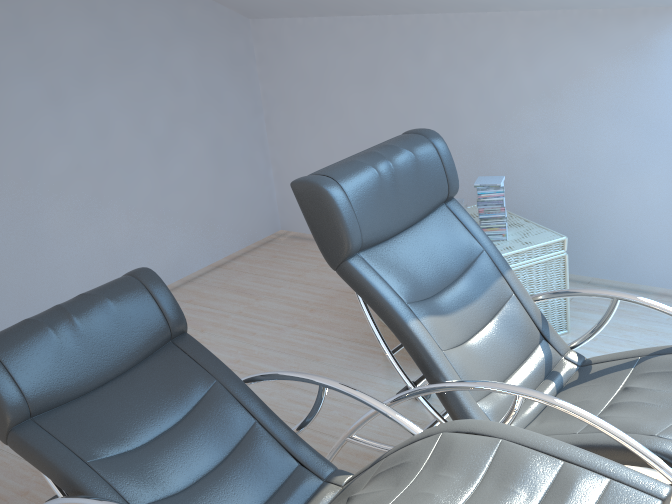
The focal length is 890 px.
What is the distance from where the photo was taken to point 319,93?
5644 mm

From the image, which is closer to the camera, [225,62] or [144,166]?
[144,166]

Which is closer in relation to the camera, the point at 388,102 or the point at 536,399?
the point at 536,399

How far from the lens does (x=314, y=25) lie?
548 centimetres

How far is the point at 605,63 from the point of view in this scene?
14.4 feet

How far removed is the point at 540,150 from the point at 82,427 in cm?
299

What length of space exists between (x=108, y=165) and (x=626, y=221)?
288 centimetres

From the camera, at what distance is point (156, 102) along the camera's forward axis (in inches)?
209

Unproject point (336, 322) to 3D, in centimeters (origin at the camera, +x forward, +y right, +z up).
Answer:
(484, 0, -38)

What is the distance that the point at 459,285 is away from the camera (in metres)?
3.23

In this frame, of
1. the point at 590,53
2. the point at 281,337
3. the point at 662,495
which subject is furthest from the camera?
the point at 281,337

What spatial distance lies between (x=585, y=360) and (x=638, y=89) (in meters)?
1.71

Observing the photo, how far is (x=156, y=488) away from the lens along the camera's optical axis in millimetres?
2687

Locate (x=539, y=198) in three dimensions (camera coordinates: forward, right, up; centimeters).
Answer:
(491, 114, 30)

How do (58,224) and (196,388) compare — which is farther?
(58,224)

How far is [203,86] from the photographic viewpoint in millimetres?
5569

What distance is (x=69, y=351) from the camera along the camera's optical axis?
9.44 feet

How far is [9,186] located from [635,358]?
322cm

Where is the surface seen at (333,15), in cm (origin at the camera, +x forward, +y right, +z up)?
(534, -1, 143)

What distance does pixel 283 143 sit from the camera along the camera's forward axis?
5996 mm

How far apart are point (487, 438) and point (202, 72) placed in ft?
12.4

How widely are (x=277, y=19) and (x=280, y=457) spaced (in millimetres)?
3498

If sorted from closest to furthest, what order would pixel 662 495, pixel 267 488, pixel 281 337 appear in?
1. pixel 662 495
2. pixel 267 488
3. pixel 281 337
